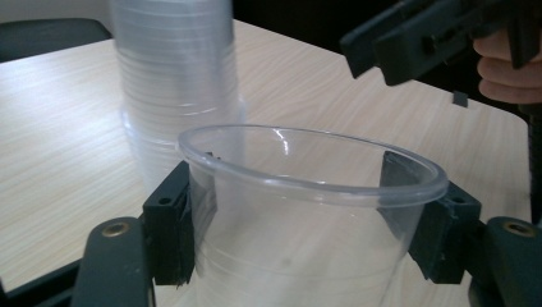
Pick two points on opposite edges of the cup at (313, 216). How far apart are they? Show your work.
Physical size ~ 5.7 cm
Opposite edges: (192, 216), (419, 216)
Size in pixels = 419 - 192 = 227 px
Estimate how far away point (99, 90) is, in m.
0.337
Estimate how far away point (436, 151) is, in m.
0.314
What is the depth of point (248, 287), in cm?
6.6
